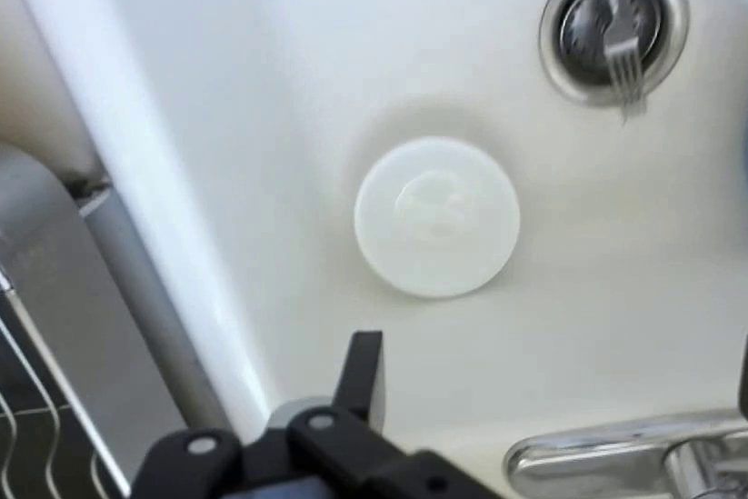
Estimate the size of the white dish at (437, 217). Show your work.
True size ≈ 13.9 cm
Edge pixels: (354, 217), (520, 217)
Apparent size = 520 - 354 = 166 px
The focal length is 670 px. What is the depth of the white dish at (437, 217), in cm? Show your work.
Depth = focal length * true size / apparent size = 670 * 13.9 / 166 = 56.1 cm
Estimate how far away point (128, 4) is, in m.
0.345
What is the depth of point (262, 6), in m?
0.491
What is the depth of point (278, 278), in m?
0.518
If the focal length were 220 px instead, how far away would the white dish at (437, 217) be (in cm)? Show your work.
Depth = focal length * true size / apparent size = 220 * 13.9 / 166 = 18.4 cm
